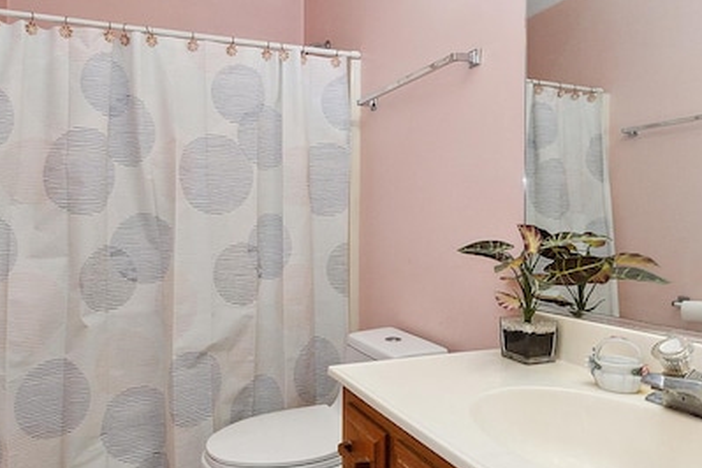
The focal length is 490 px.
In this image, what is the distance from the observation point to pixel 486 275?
4.49 feet

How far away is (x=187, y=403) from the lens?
5.62 ft

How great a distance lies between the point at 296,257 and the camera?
1.92 m

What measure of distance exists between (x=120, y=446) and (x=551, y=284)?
5.01ft

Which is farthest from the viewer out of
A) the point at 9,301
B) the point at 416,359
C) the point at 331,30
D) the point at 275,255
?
the point at 331,30

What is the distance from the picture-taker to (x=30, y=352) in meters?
1.53

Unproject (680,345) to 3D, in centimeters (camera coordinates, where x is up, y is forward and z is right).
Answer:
(-18, 85, 54)

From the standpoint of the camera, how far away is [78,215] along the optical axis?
160 cm

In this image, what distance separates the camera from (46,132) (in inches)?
61.8

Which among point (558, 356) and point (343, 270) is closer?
point (558, 356)

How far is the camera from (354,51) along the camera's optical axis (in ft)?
6.68

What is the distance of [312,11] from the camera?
252 centimetres

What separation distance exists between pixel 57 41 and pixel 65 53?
0.05m

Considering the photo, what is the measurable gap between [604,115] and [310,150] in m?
1.11

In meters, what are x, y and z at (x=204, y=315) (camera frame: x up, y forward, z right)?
(-0.30, 1.74, -0.54)

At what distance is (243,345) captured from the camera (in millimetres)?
1827

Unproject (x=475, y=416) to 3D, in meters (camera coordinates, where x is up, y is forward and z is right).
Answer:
(-0.29, 0.79, 0.19)

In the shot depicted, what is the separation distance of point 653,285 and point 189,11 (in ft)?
7.60

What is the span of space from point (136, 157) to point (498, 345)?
1341mm

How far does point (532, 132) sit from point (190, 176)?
1.13m

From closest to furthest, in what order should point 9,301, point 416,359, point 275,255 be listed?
1. point 416,359
2. point 9,301
3. point 275,255

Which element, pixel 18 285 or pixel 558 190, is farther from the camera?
pixel 18 285

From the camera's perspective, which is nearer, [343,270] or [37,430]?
[37,430]
